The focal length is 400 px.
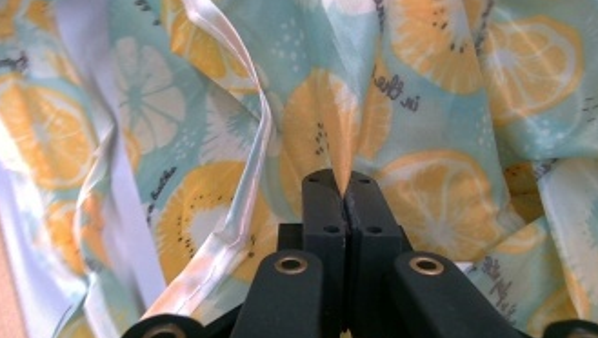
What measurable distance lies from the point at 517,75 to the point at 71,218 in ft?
0.630

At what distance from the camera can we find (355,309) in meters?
0.081

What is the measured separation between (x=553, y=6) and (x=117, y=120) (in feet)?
0.599

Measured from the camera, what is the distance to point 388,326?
78 mm

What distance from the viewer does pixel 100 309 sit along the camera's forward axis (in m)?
0.149

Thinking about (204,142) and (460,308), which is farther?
(204,142)

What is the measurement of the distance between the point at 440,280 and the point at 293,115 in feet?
0.254

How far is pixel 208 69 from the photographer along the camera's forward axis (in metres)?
0.161

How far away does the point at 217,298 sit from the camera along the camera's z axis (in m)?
0.109

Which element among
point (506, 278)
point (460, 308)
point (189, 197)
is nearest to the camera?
point (460, 308)

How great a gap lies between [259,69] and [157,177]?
0.225 feet

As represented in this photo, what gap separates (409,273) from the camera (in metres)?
0.070

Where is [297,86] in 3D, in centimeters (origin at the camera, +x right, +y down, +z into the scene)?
(-0.1, -2.6, 12.7)

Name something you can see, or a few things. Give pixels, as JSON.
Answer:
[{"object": "pale strap", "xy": [259, 149]}]

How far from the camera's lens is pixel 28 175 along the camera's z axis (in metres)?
0.177

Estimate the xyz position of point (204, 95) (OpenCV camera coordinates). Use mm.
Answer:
(-41, -32, 173)

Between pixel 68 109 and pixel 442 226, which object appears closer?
pixel 442 226

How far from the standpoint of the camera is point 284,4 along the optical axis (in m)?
0.141
